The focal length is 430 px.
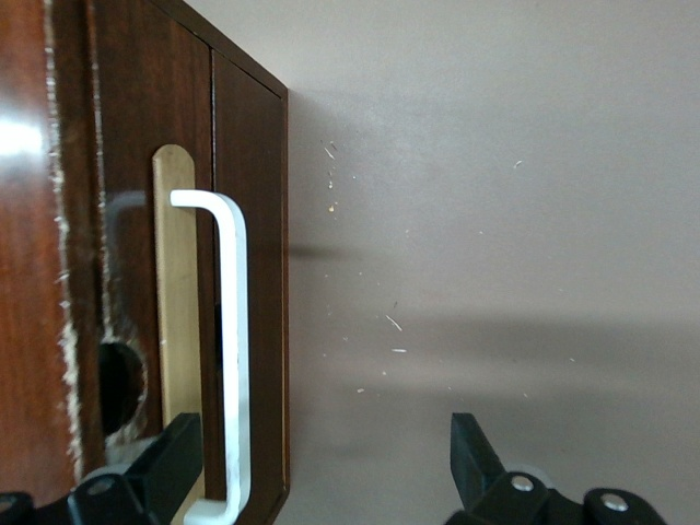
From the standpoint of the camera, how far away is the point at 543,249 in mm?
307

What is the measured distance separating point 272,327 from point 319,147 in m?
0.14

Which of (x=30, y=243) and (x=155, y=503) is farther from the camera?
(x=30, y=243)

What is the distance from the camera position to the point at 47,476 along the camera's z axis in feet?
0.51

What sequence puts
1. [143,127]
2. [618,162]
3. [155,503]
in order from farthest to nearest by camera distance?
[618,162] > [143,127] > [155,503]

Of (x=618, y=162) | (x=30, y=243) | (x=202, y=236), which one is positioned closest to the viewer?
(x=30, y=243)

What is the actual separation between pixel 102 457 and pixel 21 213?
0.09 metres

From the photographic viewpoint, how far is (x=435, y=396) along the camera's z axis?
33.4 cm

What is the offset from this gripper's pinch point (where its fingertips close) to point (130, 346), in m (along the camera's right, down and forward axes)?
(-0.077, -0.031, 0.000)

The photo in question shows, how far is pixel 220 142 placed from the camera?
230mm

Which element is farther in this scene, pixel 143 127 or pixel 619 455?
pixel 619 455

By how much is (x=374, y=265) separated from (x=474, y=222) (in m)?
0.08

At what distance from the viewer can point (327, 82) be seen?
327 millimetres

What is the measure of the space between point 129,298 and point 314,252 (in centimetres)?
19.0

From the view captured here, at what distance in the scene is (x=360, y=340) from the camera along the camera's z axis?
342 millimetres

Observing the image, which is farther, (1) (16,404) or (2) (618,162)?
(2) (618,162)

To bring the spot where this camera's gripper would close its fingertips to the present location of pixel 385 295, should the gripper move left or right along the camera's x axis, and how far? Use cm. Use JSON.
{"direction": "right", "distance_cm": 3.6}

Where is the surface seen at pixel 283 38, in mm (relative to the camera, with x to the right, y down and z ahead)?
(-55, -180, 331)

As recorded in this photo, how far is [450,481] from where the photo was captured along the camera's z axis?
0.34m

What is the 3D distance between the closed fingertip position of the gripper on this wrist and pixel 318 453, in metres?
0.22

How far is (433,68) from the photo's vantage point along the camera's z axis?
31.0 cm

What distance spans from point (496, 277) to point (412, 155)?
110mm

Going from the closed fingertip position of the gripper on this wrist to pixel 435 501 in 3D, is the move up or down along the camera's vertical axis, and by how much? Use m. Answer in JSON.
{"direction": "down", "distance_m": 0.129}

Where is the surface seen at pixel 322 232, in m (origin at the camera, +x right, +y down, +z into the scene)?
(-0.025, -0.028, 0.340)

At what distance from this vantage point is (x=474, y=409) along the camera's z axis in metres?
0.33

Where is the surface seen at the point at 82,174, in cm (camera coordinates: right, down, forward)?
(-9.4, -3.2, 14.6)

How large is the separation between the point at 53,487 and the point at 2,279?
0.08 metres
